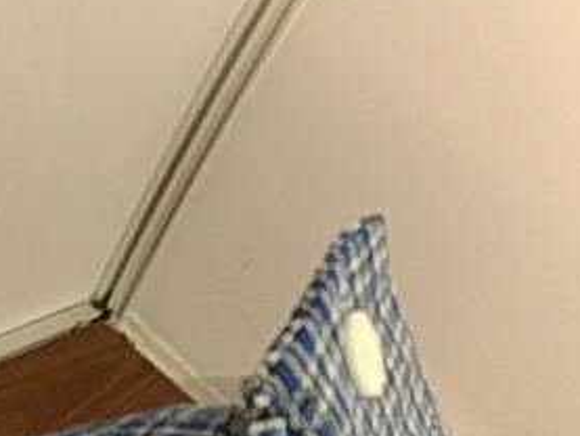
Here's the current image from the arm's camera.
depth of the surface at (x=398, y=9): 57.7cm
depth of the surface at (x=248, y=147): 65.3cm
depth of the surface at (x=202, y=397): 64.2cm
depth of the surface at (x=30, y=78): 43.9cm
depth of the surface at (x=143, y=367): 63.4cm
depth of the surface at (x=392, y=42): 58.4cm
